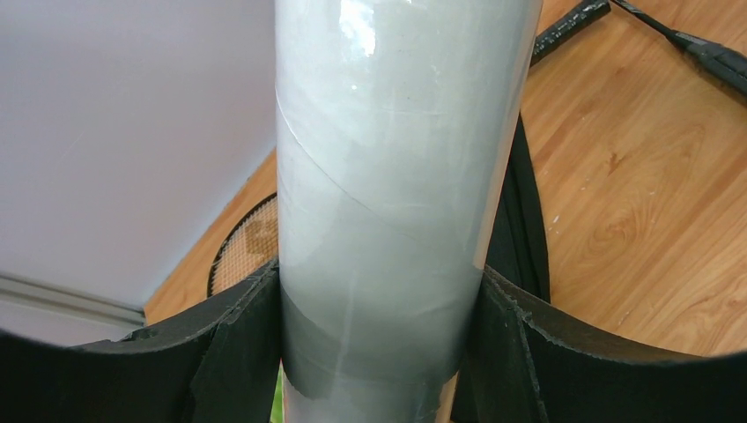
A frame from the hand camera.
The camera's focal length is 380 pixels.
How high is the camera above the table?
The lens's height over the table is 349 mm.
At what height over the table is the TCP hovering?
To bring its tips level with the table, the hand must descend 233 mm.
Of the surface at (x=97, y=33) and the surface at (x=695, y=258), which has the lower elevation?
The one that's lower is the surface at (x=695, y=258).
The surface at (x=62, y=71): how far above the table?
Measured up from the table, the surface at (x=62, y=71) is at 291 mm.
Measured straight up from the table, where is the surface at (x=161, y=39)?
Measured up from the table, the surface at (x=161, y=39) is at 229 mm.
